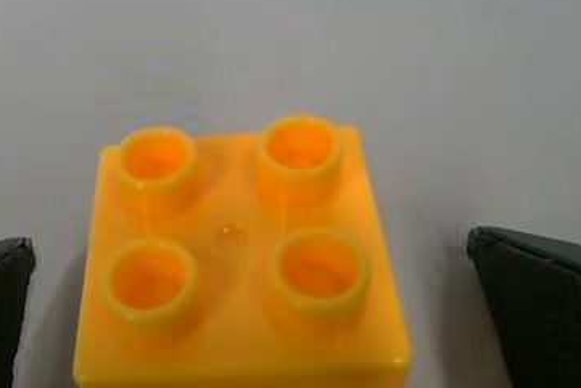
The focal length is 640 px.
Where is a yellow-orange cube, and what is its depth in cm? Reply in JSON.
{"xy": [238, 367], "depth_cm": 6.4}
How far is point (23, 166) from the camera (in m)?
0.125
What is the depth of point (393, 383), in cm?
6.6
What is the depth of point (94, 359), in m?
0.065
